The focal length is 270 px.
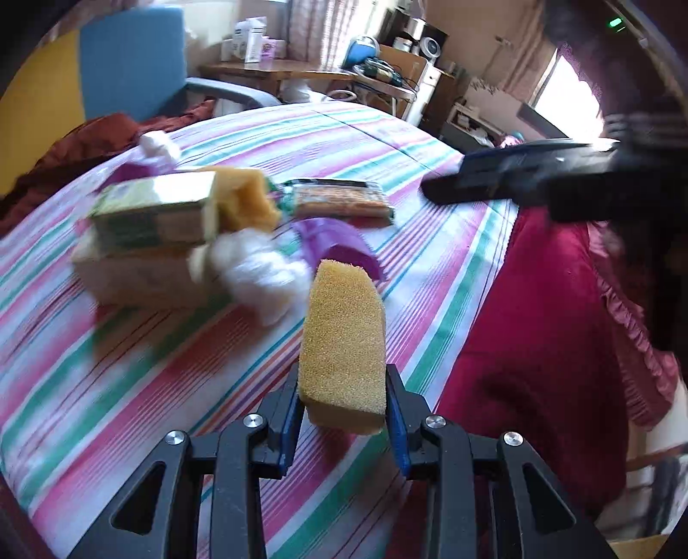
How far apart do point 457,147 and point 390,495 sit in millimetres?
2679

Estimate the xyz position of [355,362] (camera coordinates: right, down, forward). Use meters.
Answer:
(0.005, 0.024, 0.100)

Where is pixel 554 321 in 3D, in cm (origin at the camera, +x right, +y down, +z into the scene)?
(10.9, 1.0, 10.3)

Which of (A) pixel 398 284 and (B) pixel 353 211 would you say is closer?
(A) pixel 398 284

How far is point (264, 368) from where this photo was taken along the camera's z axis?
0.489ft

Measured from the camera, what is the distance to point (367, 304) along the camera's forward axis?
0.384 feet

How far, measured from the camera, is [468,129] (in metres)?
1.899

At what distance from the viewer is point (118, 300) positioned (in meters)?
0.139

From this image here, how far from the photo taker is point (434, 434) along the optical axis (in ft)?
0.228

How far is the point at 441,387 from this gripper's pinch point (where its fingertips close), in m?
0.082

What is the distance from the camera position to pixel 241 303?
0.171 metres

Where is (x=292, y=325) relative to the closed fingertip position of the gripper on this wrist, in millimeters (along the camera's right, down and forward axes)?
(-32, -19, 40)

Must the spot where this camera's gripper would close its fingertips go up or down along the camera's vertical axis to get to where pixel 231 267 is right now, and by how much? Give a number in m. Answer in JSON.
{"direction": "up", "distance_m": 0.054}

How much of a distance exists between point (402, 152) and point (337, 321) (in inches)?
16.16

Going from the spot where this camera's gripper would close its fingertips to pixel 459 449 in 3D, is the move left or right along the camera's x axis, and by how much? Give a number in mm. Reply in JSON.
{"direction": "right", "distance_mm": 34}

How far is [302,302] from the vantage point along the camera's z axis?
182 mm

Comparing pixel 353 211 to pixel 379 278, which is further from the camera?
pixel 353 211

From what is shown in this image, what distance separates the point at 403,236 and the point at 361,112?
0.448m

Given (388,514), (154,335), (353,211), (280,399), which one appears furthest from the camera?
(353,211)

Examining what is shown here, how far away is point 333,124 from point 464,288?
385 millimetres

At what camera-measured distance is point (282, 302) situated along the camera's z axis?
0.151 meters

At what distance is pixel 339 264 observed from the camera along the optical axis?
126mm

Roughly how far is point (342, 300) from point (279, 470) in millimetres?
74

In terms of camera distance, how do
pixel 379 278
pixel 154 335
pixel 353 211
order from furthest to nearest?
pixel 353 211, pixel 379 278, pixel 154 335

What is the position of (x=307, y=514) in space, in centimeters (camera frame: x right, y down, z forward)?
(-1.8, 11.2, 10.5)

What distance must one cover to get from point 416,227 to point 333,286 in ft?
0.615

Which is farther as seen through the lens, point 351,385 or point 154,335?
point 154,335
